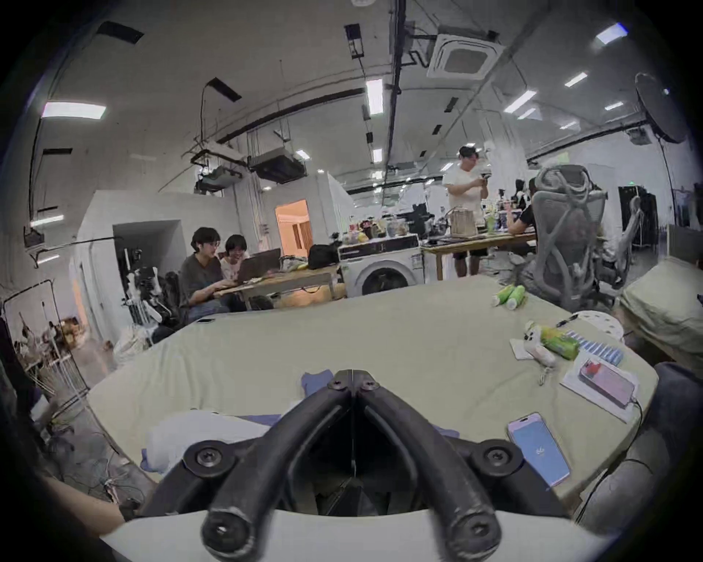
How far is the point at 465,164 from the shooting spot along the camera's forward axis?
5.843 feet

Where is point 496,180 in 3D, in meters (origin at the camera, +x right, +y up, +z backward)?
(4.360, 3.026, -4.781)

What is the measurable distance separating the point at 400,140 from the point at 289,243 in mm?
6273

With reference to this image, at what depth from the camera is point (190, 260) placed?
1.396 metres

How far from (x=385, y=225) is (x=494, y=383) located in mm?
1378

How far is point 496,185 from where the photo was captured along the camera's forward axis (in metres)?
4.862

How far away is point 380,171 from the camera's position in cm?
773.4

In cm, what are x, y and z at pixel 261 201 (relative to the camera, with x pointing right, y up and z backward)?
(-291.0, 260.3, -606.9)

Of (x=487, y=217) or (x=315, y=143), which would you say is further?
(x=315, y=143)

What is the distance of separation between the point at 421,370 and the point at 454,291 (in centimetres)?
61.6

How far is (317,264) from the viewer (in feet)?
4.779

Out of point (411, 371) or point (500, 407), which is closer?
point (500, 407)

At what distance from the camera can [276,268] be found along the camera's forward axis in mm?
1763

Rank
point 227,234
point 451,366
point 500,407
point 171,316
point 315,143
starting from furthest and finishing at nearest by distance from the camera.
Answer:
point 315,143 → point 227,234 → point 171,316 → point 451,366 → point 500,407

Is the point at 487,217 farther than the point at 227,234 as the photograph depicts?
No

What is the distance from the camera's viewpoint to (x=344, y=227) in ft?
22.980

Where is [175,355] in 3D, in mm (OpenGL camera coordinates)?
(-812, -343, -697)

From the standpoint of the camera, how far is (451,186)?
1.881m

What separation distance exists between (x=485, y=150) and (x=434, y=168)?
3.159 m

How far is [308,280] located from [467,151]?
6.716 feet

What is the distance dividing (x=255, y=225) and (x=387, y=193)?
5312 mm

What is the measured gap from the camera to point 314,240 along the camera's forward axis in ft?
20.941

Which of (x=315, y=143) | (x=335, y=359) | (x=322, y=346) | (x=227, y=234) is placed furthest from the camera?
(x=315, y=143)
